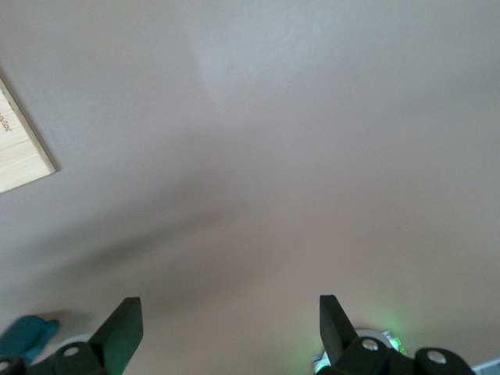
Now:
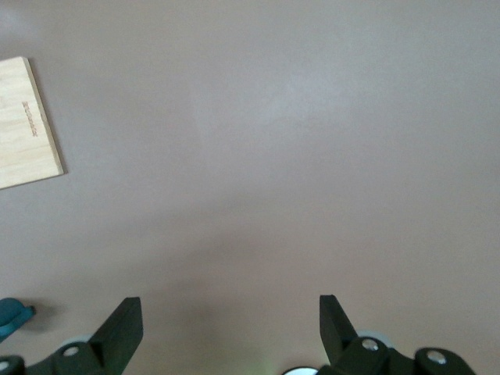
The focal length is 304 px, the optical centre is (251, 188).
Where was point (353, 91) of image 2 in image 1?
[393, 22]
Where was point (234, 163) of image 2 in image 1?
[259, 130]
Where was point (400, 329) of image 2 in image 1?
[447, 279]
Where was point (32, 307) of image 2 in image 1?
[55, 321]
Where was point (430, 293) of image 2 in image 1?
[478, 240]
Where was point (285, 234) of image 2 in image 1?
[324, 202]
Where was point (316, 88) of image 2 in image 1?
[348, 24]
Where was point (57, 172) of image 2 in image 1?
[47, 171]
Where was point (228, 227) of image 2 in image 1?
[260, 204]
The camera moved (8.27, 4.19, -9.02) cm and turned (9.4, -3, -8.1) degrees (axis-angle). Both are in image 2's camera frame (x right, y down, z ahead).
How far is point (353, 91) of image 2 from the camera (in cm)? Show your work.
Same point in image 1: (393, 22)
Lens distortion: small
Corrected for the turn = (393, 22) rotated by (-9.4, 3, 8.1) degrees = (420, 100)
Disparity in x = 420 − 353 = 67 px
Pixels from centre = 420 − 251 = 169 px
Depth = (focal length × move right − pixels from centre × move ahead) / disparity = (304 × 8.27 − 169 × (-9.02)) / 67 = (2514.08 − (-1524.38)) / 67 = 4038.46 / 67 = 60.3 cm
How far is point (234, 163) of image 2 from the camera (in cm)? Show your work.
Same point in image 1: (259, 130)
Lens distortion: small
Corrected for the turn = (259, 130) rotated by (-9.4, 3, 8.1) degrees = (279, 183)
Disparity in x = 279 − 234 = 45 px
Pixels from centre = 279 − 251 = 28 px
Depth = (focal length × move right − pixels from centre × move ahead) / disparity = (304 × 8.27 − 28 × (-9.02)) / 45 = (2514.08 − (-252.56)) / 45 = 2766.64 / 45 = 61.5 cm
